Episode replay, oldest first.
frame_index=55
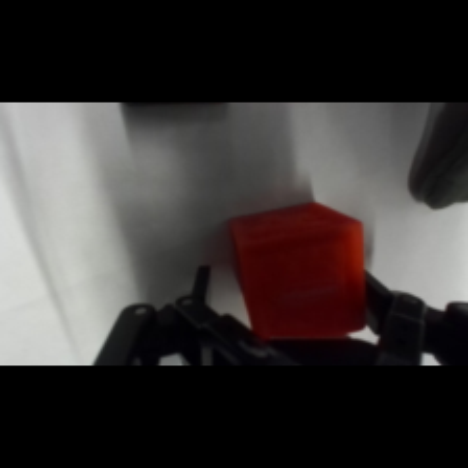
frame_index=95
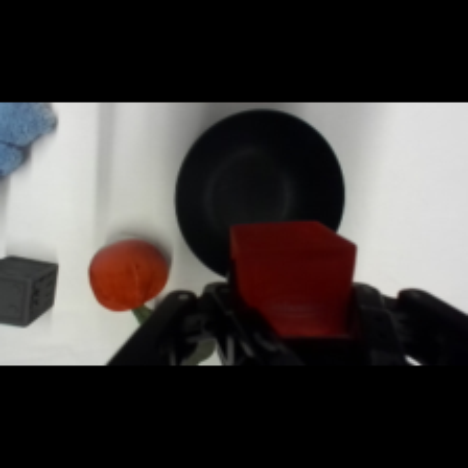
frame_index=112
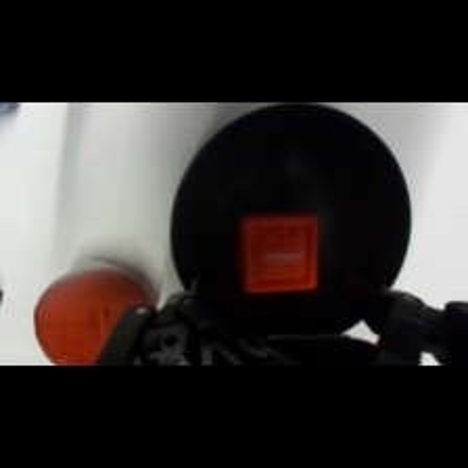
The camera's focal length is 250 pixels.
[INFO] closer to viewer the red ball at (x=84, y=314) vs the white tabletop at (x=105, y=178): The red ball
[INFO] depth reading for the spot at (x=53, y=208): 21.4 cm
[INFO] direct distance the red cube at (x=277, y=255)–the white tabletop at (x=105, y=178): 15.8 cm
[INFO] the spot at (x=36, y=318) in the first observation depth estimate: 15.5 cm
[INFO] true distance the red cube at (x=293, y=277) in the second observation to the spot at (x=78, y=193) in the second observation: 28.2 cm
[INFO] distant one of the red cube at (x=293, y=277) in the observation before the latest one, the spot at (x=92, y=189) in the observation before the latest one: The spot at (x=92, y=189) in the observation before the latest one
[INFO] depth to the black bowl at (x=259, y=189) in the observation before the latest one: 30.6 cm
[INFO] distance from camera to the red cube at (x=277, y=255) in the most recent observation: 17.8 cm
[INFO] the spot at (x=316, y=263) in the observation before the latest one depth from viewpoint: 10.9 cm
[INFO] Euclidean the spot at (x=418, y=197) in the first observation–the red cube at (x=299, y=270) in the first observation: 9.8 cm
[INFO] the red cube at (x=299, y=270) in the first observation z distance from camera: 11.0 cm
